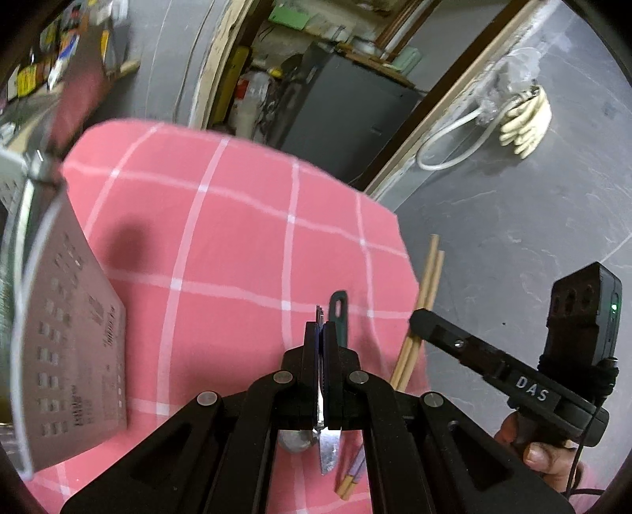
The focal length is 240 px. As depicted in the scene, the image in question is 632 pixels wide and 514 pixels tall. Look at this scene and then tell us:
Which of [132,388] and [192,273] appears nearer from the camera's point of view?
[132,388]

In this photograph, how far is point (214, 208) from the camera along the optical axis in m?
0.218

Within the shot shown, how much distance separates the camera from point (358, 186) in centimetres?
101.2

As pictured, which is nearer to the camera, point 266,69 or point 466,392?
point 466,392

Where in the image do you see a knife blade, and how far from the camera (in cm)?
(328,455), 16.5 cm

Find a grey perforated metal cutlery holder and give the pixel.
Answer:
(71, 336)

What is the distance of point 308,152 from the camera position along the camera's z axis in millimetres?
1105

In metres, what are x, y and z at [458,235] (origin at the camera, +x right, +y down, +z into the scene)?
(0.444, -0.099, 0.669)

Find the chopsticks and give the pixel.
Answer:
(429,276)

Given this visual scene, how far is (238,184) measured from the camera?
0.247 metres

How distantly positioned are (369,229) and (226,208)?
203 millimetres

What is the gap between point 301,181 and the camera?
309 millimetres

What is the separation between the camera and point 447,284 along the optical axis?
682 mm

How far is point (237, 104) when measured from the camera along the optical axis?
121.9 centimetres

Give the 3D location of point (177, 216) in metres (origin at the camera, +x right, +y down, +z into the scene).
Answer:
(-0.130, -0.047, 0.194)

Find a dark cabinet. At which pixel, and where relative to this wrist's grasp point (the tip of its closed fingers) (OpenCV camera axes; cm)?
(348, 110), offset (13.7, -72.8, 77.9)

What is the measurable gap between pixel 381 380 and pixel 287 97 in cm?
147.2

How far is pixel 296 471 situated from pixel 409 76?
62.42 inches

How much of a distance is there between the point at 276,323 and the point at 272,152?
0.240 meters

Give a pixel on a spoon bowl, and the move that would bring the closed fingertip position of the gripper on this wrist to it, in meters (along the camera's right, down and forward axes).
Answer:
(296, 439), offset (-0.016, 0.104, 0.029)

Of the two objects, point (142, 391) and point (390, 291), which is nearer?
point (142, 391)

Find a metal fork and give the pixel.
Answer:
[319,312]

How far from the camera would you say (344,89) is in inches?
32.22
